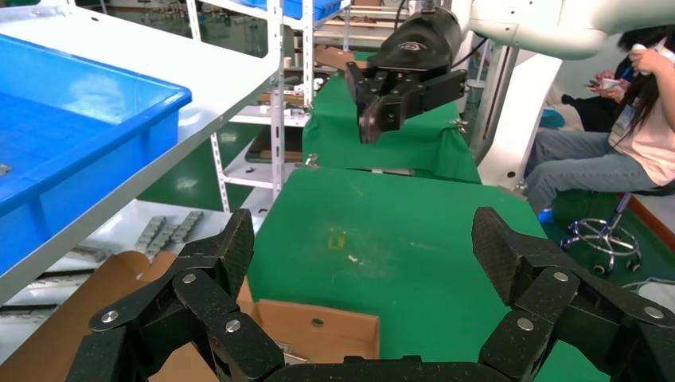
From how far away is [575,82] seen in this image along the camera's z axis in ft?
9.563

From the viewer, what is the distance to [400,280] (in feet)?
2.032

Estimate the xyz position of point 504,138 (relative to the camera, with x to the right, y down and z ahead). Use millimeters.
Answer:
(877, -298, 1823)

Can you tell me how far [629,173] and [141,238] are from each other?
193.2 centimetres

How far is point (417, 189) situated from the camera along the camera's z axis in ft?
2.868

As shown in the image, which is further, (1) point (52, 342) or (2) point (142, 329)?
(1) point (52, 342)

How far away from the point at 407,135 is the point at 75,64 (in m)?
1.113

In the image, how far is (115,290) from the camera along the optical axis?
475mm

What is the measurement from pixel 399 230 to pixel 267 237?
10.92 inches

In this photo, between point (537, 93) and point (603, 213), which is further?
point (603, 213)

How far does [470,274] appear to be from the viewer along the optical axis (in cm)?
64.1

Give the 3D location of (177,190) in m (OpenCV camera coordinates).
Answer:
(-1.008, -0.029, 2.158)

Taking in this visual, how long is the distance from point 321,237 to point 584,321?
61.7 centimetres

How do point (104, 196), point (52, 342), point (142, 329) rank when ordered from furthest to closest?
point (52, 342) > point (104, 196) > point (142, 329)

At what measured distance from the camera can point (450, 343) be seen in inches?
20.54

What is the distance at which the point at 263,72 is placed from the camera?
674 millimetres

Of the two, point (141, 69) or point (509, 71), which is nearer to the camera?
point (141, 69)

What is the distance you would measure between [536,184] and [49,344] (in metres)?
1.809

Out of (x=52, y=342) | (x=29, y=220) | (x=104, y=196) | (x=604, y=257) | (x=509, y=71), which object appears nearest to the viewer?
(x=29, y=220)

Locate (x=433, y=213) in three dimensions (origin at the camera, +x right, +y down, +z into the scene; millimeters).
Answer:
(217, 42, 791)

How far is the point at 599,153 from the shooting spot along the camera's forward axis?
1.820m

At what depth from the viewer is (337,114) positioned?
1340mm

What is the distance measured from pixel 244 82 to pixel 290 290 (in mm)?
382
